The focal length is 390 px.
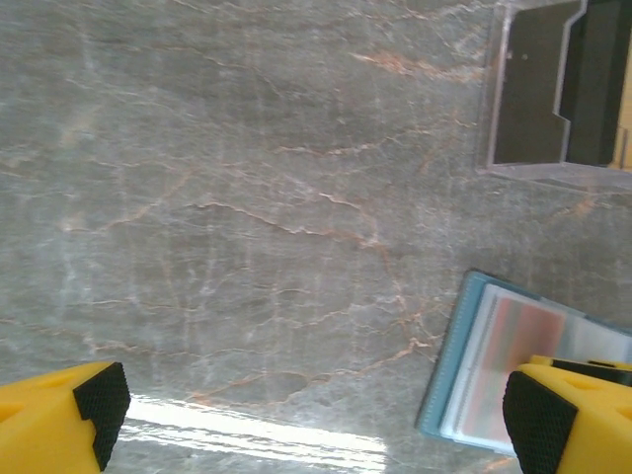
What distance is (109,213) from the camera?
0.183 metres

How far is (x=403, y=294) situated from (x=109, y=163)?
170 millimetres

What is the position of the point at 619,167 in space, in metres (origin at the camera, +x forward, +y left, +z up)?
(0.201, -0.161, 0.037)

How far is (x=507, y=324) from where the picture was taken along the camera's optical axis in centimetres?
23.5

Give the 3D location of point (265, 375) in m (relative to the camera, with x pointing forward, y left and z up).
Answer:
(0.208, 0.025, -0.074)

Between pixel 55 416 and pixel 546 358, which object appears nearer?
pixel 55 416

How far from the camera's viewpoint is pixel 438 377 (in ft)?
0.770

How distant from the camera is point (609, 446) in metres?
0.063

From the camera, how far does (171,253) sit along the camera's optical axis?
19.2 centimetres

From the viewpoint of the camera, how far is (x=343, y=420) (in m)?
0.221

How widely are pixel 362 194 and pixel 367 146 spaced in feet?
0.087

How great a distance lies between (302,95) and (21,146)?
134 mm

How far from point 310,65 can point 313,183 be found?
62 mm

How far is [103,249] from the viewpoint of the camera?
18.3 centimetres

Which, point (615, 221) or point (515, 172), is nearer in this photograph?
point (515, 172)

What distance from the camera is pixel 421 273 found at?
0.755 feet

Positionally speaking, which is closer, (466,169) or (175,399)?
(175,399)

